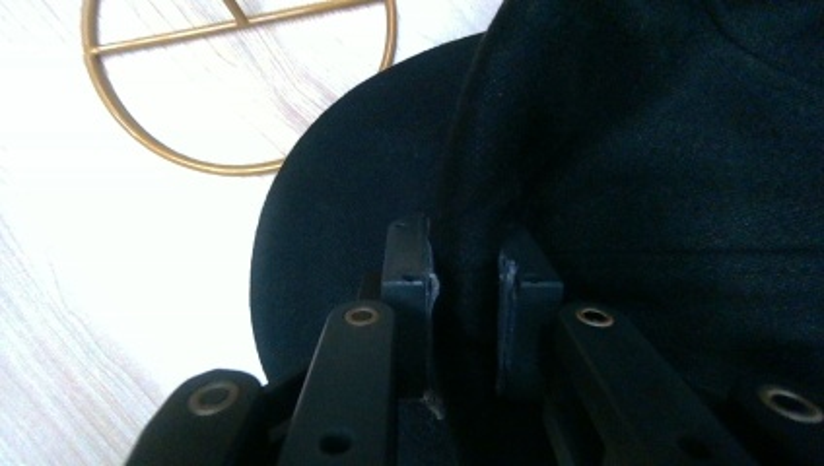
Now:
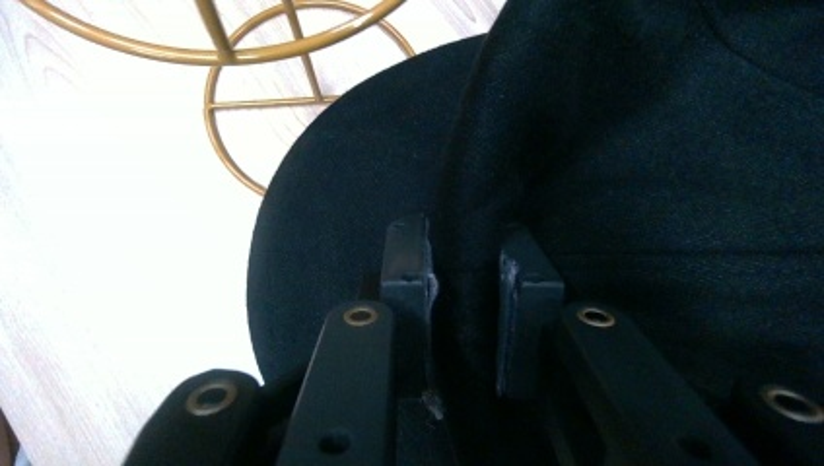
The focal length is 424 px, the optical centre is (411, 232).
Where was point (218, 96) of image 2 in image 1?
[103, 37]
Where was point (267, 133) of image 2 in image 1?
[179, 80]
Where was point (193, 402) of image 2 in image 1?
on the gripper
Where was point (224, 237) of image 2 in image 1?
[143, 231]
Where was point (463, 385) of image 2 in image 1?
moved
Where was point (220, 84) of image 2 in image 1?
[103, 20]
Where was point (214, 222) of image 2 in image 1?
[127, 212]
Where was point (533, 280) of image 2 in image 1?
on the gripper
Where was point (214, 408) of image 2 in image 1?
on the gripper
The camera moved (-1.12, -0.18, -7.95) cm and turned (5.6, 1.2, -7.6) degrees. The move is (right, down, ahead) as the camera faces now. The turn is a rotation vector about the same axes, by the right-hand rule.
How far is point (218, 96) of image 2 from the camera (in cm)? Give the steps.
In image 1: (103, 37)
Lens distortion: small
Without the rotation = (103, 37) rotated by (-5.6, -1.2, 7.6) degrees = (128, 45)
Disparity in x = 128 − 218 = -90 px
Pixels from centre = 128 − 411 = -283 px
Depth = (focal length × move right − pixels from centre × move ahead) ÷ disparity = (424 × (-1.12) − (-283) × (-7.95)) ÷ (-90) = (-474.88 − 2249.85) ÷ (-90) = -2724.73 ÷ (-90) = 30.3 cm
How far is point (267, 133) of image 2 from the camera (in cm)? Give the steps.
In image 1: (179, 80)
Lens distortion: small
Without the rotation = (179, 80) rotated by (-5.6, -1.2, 7.6) degrees = (194, 95)
Disparity in x = 194 − 267 = -73 px
Pixels from centre = 194 − 411 = -217 px
Depth = (focal length × move right − pixels from centre × move ahead) ÷ disparity = (424 × (-1.12) − (-217) × (-7.95)) ÷ (-73) = (-474.88 − 1725.15) ÷ (-73) = -2200.03 ÷ (-73) = 30.1 cm
